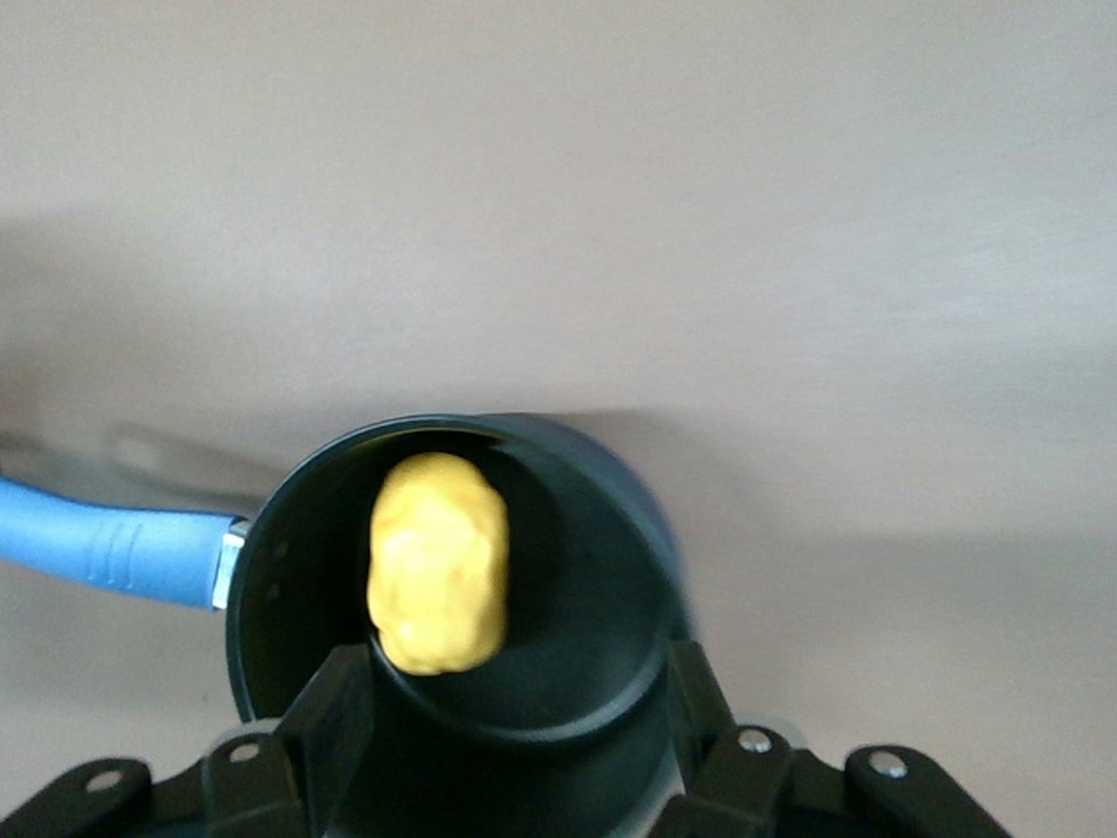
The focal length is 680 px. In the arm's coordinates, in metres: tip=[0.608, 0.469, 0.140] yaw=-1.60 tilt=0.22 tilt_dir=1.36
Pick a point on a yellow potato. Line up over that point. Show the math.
Yellow potato: pixel (440, 519)
Going straight down, the gripper lands at: (599, 538)
Gap right in the image ≈ -0.053 m
Gap up in the image ≈ 0.016 m
Image right, in the arm's axes = (cos(yaw), sin(yaw)) = (cos(-1.60), sin(-1.60)) = (-0.029, -1.000)
Image up, in the arm's axes = (-sin(yaw), cos(yaw)) = (1.000, -0.029)
Move = gap right × image right + gap up × image up = -0.053 × (-0.029, -1.000) + 0.016 × (1.000, -0.029) = (0.018, 0.053) m
Target = tip + move = (0.608, 0.469) + (0.018, 0.053) = (0.626, 0.522) m
Length of the move = √(0.018² + 0.053²) = 0.056 m
Lined up before moving (within 0.02 m)? 0.056 ≥ 0.02, so no
